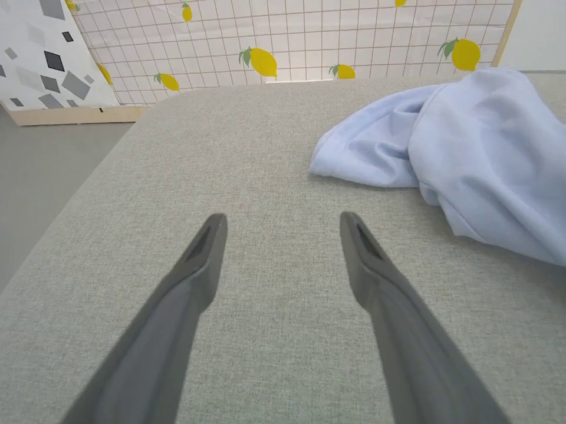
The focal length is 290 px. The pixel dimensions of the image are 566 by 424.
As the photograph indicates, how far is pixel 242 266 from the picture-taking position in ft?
0.715

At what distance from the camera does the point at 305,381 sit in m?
0.171

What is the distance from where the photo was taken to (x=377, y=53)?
0.828m

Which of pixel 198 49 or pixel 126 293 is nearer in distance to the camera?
pixel 126 293

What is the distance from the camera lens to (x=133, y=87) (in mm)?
974

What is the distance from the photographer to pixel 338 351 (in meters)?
0.178

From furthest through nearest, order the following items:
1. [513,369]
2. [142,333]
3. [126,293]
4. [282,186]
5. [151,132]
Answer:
[151,132]
[282,186]
[126,293]
[513,369]
[142,333]

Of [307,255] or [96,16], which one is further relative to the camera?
[96,16]

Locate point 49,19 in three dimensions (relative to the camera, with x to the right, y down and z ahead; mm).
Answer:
(-727, -601, 813)

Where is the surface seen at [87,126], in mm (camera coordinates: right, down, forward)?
(-804, -351, 1124)

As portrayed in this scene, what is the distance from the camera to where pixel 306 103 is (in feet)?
1.197

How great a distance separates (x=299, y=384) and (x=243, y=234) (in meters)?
0.113

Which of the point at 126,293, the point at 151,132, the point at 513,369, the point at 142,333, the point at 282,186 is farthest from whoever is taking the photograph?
the point at 151,132

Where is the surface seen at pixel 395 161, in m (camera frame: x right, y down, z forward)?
(0.094, -0.043, 0.241)

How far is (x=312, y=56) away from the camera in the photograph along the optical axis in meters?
0.848

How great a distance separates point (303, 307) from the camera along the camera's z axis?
19.5cm

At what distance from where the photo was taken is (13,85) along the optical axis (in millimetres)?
1002

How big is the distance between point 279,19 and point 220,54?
21.1 cm

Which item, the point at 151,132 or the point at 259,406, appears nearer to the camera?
the point at 259,406

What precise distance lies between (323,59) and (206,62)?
370 mm

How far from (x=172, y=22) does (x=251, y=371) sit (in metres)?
0.961

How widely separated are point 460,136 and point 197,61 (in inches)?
35.42

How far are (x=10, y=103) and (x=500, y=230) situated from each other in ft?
5.205
